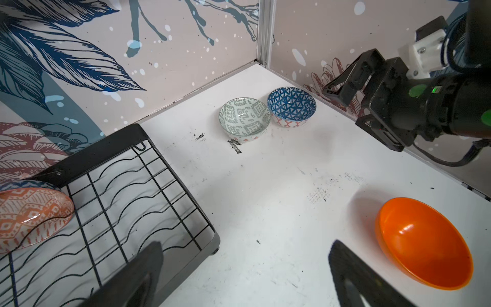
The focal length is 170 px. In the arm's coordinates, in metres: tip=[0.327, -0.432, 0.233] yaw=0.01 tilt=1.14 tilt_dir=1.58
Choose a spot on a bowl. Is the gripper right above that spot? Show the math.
Bowl: pixel (292, 106)
Going straight down, the gripper lands at: (243, 281)
Gap right in the picture ≈ 0.134 m
Gap up in the picture ≈ 0.357 m
Picture right, in the arm's axes = (cos(yaw), sin(yaw)) = (cos(0.01), sin(0.01)) = (1.000, 0.010)
Picture up, in the arm's axes = (-sin(yaw), cos(yaw)) = (-0.010, 1.000)
Move = gap right × picture right + gap up × picture up = 0.134 × (1.000, 0.010) + 0.357 × (-0.010, 1.000) = (0.130, 0.358) m
Target = tip + move = (0.327, -0.432) + (0.130, 0.358) = (0.457, -0.074) m
Length of the move = √(0.130² + 0.358²) = 0.381 m
Lined up (within 0.02 m)? 0.381 ≥ 0.02, so no
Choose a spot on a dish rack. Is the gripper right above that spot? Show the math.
Dish rack: pixel (137, 206)
Going straight down, the gripper lands at: (243, 281)
Gap right in the picture ≈ -0.203 m
Gap up in the picture ≈ 0.112 m
Picture right, in the arm's axes = (cos(yaw), sin(yaw)) = (cos(0.01), sin(0.01)) = (1.000, 0.010)
Picture up, in the arm's axes = (-sin(yaw), cos(yaw)) = (-0.010, 1.000)
Move = gap right × picture right + gap up × picture up = -0.203 × (1.000, 0.010) + 0.112 × (-0.010, 1.000) = (-0.204, 0.110) m
Target = tip + move = (0.327, -0.432) + (-0.204, 0.110) = (0.123, -0.322) m
Length of the move = √((-0.204)² + 0.110²) = 0.232 m
Lined up (within 0.02 m)? 0.232 ≥ 0.02, so no
